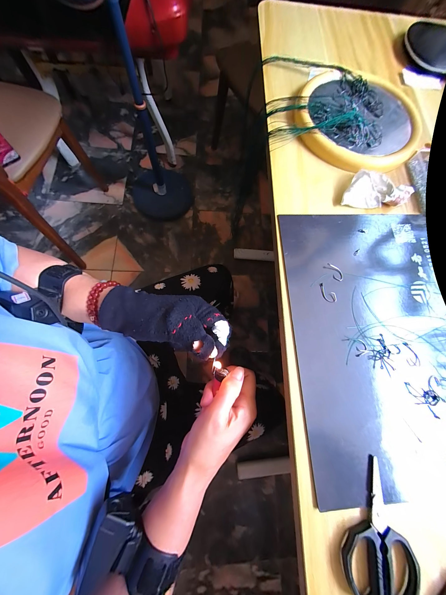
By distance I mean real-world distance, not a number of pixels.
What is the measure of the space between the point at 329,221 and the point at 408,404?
0.219m

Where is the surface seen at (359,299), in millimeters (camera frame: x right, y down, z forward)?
(158, 3, 235)

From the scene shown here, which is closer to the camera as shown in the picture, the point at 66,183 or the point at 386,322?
the point at 386,322

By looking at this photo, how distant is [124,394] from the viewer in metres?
0.328

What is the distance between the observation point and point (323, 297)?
0.233 meters

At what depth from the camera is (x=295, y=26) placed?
0.367m

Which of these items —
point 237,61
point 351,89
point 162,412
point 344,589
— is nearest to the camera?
point 344,589

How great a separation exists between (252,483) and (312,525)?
2.997 feet

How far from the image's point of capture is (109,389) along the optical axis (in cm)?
31.2

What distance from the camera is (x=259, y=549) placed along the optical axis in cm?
83.5

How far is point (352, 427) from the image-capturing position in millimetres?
200

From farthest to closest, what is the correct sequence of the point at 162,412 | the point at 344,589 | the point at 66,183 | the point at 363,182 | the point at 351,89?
the point at 66,183, the point at 162,412, the point at 351,89, the point at 363,182, the point at 344,589

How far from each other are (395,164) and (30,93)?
1.197 meters

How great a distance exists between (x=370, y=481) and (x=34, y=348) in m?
0.343

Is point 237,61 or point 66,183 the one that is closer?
point 237,61

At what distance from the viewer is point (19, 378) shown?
18.7cm

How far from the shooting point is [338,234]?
0.256m

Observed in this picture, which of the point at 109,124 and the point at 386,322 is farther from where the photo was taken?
the point at 109,124

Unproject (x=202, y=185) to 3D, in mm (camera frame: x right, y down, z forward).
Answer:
(-124, -685, 1244)

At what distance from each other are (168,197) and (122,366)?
3.598 ft

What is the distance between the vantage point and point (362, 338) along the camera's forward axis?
8.75 inches

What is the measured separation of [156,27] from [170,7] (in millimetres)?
57

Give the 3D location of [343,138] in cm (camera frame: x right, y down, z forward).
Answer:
(16.6, -21.8, 28.0)
